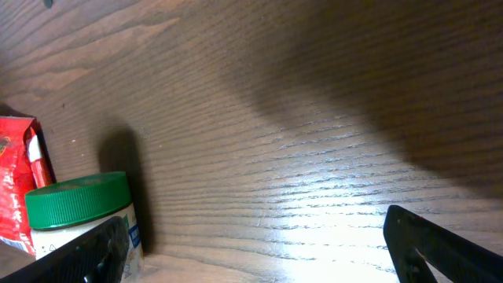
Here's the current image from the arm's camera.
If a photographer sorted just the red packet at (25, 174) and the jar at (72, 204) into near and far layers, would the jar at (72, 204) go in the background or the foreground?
the foreground
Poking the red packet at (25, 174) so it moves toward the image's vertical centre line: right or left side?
left
